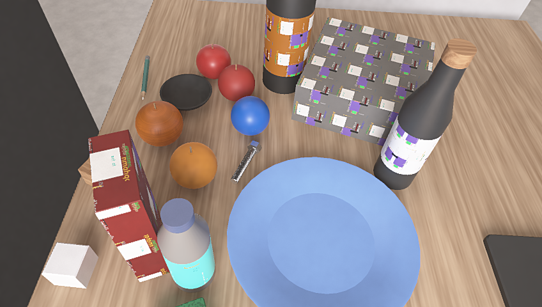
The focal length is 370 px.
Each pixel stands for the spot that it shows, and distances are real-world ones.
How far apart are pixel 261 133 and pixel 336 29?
0.242 meters

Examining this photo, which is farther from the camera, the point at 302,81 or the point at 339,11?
the point at 339,11

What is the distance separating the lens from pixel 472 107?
0.670 meters

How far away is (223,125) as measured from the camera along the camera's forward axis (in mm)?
609

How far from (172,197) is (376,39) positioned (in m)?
0.438

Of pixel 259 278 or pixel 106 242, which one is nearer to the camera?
pixel 259 278

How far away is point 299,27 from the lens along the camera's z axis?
56.1 centimetres

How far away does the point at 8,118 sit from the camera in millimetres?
782

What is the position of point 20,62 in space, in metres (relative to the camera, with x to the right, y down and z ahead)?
(-0.551, -0.201, 0.812)

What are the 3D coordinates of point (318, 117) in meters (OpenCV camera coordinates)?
(0.078, -0.059, 0.600)

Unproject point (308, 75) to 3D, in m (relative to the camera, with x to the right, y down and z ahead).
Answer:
(0.059, -0.123, 0.580)

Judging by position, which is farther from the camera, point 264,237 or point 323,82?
point 323,82

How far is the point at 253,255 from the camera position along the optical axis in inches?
18.20

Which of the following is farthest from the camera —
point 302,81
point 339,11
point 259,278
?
point 339,11

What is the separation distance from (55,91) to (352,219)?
33.15 inches

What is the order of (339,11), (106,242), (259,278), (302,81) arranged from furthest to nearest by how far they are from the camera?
(339,11) > (302,81) > (106,242) > (259,278)

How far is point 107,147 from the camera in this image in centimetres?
35.4

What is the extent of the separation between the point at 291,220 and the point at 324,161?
10.6 cm

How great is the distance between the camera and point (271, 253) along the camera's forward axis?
473 millimetres

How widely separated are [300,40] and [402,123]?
0.716ft

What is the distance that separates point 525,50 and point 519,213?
438 mm

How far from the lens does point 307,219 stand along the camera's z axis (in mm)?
506

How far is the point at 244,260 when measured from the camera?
453 millimetres
